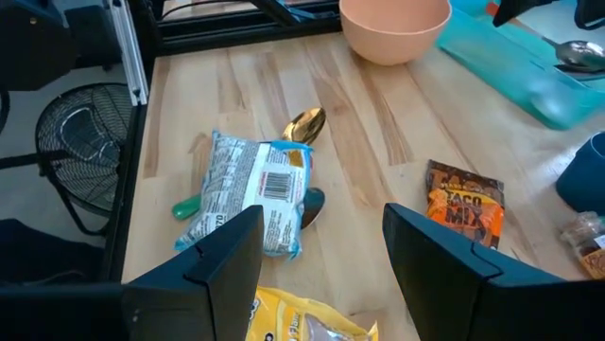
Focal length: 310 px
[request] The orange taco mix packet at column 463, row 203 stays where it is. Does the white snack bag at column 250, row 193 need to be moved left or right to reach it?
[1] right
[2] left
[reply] [1]
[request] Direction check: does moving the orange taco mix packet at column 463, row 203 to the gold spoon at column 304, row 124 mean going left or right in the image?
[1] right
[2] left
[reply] [2]
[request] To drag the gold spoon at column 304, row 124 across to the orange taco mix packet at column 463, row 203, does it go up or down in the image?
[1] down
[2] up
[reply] [1]
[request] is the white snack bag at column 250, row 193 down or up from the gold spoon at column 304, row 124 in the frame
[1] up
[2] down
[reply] [2]
